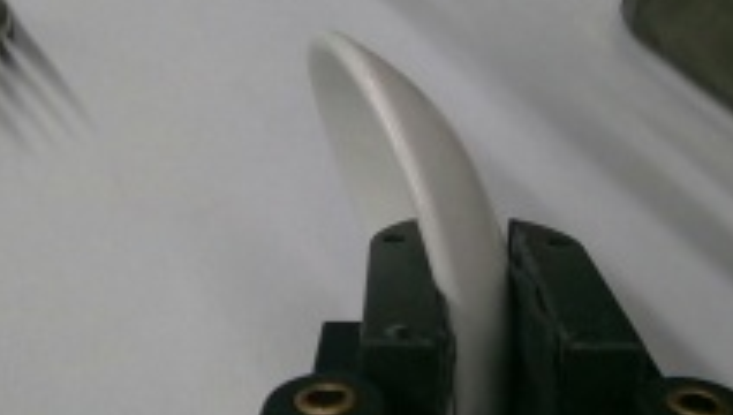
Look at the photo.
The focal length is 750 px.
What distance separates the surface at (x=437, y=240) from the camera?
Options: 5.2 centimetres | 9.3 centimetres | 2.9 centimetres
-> 9.3 centimetres
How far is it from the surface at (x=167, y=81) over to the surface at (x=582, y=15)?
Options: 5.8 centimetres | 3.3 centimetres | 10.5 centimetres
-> 10.5 centimetres
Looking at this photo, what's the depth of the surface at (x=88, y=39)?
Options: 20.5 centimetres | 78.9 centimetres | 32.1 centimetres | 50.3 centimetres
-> 20.5 centimetres
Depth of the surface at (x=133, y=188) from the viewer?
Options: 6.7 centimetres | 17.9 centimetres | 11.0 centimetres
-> 17.9 centimetres
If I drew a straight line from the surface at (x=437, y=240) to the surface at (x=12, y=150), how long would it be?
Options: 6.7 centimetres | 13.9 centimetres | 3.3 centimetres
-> 13.9 centimetres
